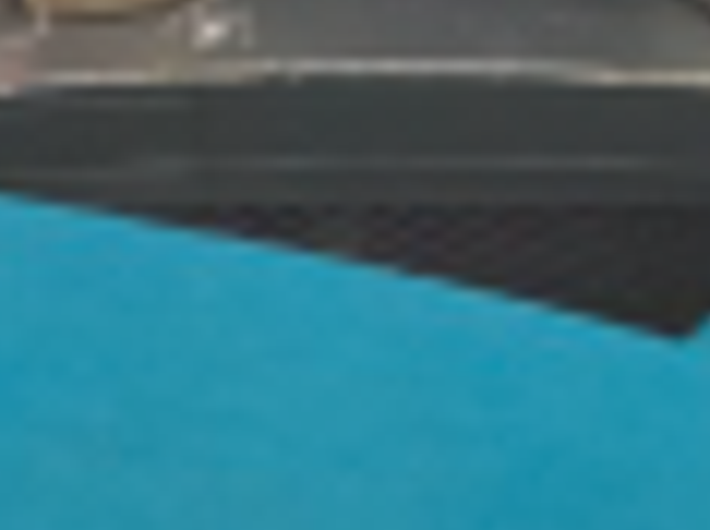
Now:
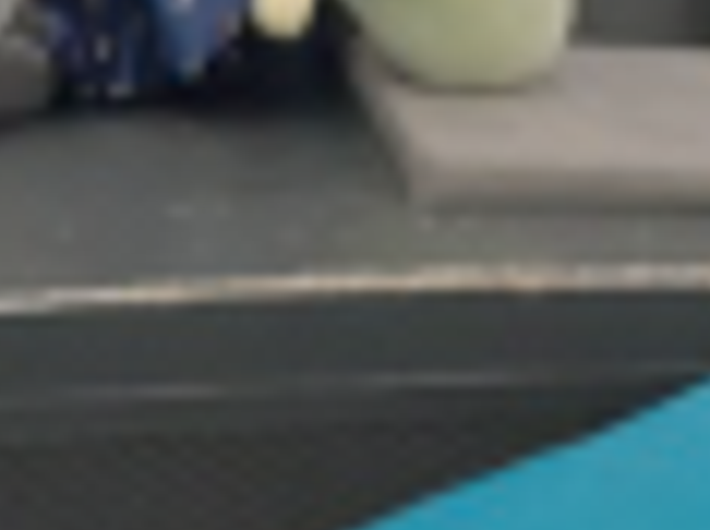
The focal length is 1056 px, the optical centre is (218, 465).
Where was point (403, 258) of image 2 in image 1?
out of view
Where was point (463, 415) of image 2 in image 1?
out of view
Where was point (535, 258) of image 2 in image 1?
out of view
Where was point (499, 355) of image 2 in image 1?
out of view
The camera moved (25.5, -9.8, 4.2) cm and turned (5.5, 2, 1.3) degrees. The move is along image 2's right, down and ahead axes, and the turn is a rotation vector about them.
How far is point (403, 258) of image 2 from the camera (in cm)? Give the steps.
In image 1: out of view, so can't triangulate
Estimated depth ≈ 64.2 cm
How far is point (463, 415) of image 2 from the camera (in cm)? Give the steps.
In image 1: out of view, so can't triangulate
Estimated depth ≈ 64.9 cm
